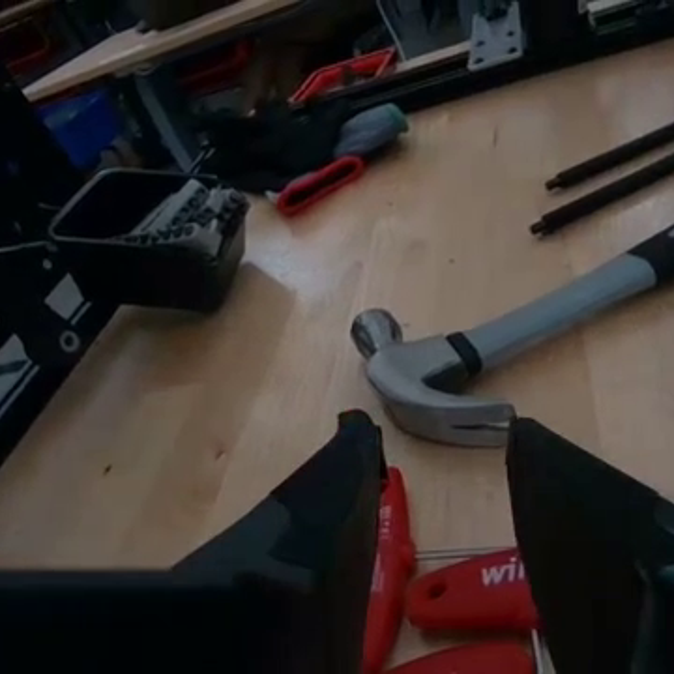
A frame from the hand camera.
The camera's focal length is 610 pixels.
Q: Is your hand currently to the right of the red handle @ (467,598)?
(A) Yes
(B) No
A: B
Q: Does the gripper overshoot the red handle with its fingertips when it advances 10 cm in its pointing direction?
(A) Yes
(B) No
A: A
